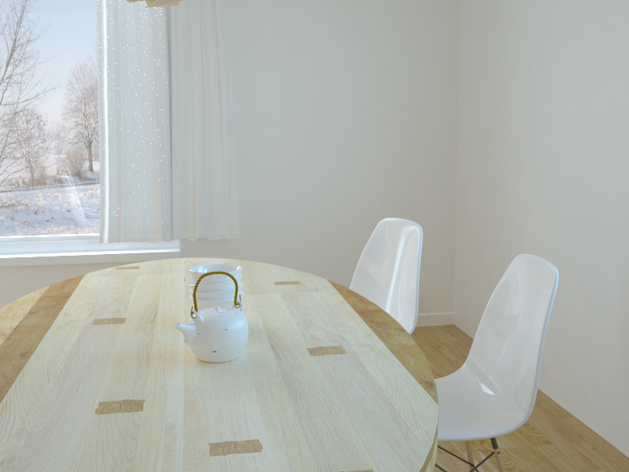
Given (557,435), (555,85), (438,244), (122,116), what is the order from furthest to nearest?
(438,244) > (122,116) > (555,85) > (557,435)

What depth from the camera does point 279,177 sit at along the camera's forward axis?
4.22 metres

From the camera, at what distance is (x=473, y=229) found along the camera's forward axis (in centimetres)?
418

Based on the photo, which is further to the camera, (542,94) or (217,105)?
(217,105)

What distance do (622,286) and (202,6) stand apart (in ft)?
8.62

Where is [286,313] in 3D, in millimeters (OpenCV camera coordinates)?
(-83, 229, 2125)

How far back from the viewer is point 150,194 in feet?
13.1

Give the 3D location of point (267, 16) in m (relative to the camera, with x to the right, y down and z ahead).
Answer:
(-0.27, -1.27, 4.06)

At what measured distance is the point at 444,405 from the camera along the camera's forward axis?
214 centimetres

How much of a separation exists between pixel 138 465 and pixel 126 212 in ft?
9.60

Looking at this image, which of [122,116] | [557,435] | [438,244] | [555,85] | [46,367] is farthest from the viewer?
[438,244]

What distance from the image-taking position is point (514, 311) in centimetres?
213

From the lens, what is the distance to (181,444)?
4.18ft

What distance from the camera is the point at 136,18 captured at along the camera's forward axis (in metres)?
3.86

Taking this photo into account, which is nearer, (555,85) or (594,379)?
(594,379)

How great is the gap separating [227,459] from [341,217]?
10.4 ft

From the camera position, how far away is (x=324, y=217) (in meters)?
4.31

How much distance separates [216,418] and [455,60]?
3.41m

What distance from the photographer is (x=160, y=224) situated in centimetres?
399

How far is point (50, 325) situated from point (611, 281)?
2089 millimetres

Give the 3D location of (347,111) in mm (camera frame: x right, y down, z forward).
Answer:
(197, -746, 4231)

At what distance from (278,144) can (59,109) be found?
1.26 m

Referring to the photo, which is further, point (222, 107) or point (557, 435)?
point (222, 107)
